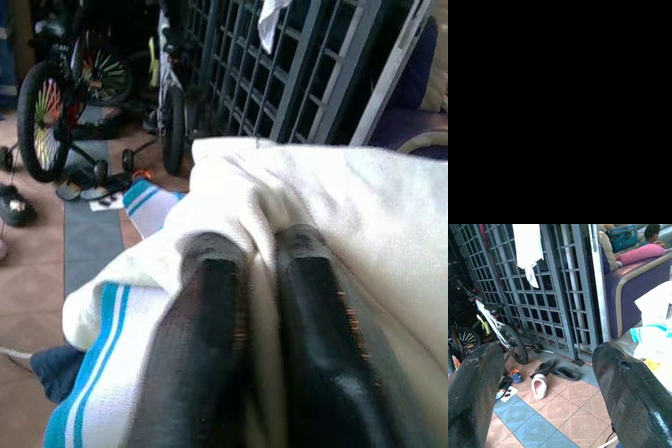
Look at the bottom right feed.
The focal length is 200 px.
Can you estimate how wide the pink clog seen at (x=539, y=386) actually is? Roughly is fine. Don't use digits. -> ten centimetres
depth of the bicycle seen at (x=494, y=328)
Roughly is fine. Don't use digits. -> one hundred seventy-six centimetres
How long is the pink clog seen at (x=539, y=386), measured along its longest visible side? Roughly is fine. Don't use digits. -> seventeen centimetres
need distance the white cloth seen at (x=527, y=246) to the pink clog seen at (x=539, y=386)
Roughly is fine. Don't use digits. -> eighty-nine centimetres
Need depth of the dark metal gate seen at (x=538, y=287) from the camera. Roughly is fine. Don't use digits. -> one hundred forty-five centimetres
Let me know the depth of the pink clog seen at (x=539, y=386). Roughly is fine. Don't use digits. -> one hundred thirty-two centimetres
